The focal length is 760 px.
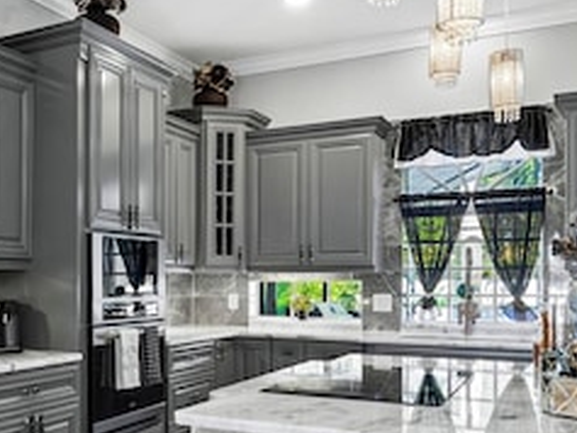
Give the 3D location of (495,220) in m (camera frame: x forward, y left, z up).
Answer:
(5.94, -1.39, -0.04)

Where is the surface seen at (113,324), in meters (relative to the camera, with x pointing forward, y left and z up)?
(4.08, 0.96, -0.60)

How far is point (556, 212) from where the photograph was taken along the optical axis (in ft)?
19.0

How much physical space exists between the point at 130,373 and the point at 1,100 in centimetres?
166

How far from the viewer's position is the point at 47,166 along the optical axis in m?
3.97

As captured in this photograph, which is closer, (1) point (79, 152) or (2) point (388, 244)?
(1) point (79, 152)

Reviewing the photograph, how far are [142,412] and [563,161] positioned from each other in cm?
337

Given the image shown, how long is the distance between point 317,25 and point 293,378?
143 inches

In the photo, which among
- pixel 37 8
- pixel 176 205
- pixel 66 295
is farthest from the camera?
pixel 176 205

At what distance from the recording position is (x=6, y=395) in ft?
10.6

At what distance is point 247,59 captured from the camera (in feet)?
21.4

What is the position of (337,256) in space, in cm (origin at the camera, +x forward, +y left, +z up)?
(591, -32, -31)

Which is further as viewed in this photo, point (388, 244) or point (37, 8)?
point (388, 244)

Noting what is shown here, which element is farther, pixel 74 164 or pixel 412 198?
pixel 412 198

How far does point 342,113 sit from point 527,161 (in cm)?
136

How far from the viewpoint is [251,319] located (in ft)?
20.9

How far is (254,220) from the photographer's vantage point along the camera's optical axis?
20.0ft

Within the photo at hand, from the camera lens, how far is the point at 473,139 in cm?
590

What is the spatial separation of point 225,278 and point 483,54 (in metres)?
2.52

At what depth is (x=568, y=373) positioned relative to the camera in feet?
7.59

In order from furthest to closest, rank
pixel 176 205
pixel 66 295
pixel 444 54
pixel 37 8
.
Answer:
pixel 176 205 > pixel 37 8 > pixel 66 295 > pixel 444 54

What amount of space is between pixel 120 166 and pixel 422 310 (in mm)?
2800

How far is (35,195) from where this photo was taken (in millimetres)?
3965
